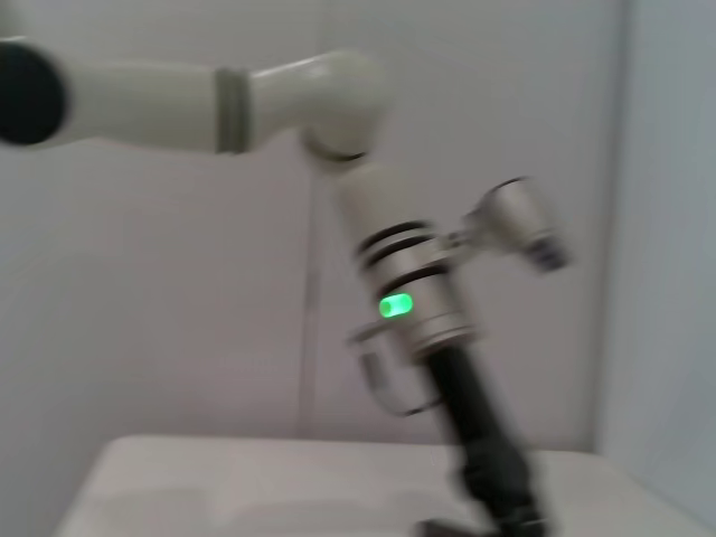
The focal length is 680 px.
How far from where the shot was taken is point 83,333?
2.476 ft

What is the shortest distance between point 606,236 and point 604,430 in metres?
0.232

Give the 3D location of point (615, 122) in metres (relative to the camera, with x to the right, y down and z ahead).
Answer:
(0.299, -0.177, 0.816)

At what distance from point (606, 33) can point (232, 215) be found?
19.24 inches

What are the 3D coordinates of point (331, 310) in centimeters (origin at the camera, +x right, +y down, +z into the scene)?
(-4.0, 4.7, 79.0)

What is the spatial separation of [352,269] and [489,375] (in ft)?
0.700

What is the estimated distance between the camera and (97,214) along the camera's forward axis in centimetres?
74.3

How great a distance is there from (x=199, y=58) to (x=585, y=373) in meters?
0.583

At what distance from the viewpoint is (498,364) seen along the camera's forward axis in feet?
2.710

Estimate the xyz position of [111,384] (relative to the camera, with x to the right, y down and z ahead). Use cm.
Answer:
(-28.5, 12.8, 76.4)

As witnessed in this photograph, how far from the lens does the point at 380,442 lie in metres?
0.814

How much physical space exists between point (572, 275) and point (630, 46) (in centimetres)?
27.5

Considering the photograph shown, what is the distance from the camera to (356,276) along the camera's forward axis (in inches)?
31.11

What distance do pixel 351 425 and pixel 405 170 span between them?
1.012ft

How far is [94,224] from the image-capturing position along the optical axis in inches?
29.29

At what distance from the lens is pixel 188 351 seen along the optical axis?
2.531ft

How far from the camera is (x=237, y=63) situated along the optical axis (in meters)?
0.748

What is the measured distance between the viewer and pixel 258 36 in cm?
74.9
